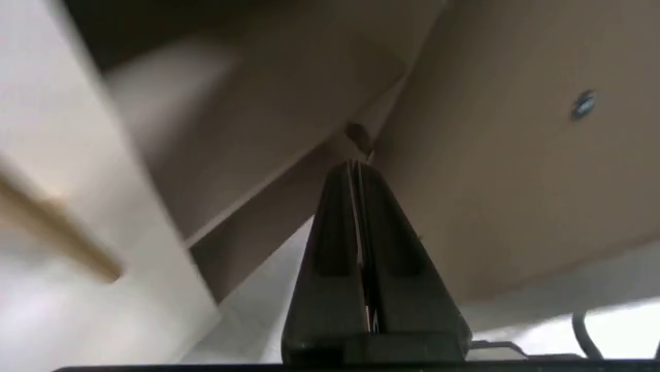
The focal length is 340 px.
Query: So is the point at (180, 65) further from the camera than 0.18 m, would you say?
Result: Yes
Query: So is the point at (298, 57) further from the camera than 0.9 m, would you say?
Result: No
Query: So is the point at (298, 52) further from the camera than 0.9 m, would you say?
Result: No
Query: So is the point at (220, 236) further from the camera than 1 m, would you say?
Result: No
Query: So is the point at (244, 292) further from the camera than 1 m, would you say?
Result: No
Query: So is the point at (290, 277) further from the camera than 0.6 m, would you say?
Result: Yes
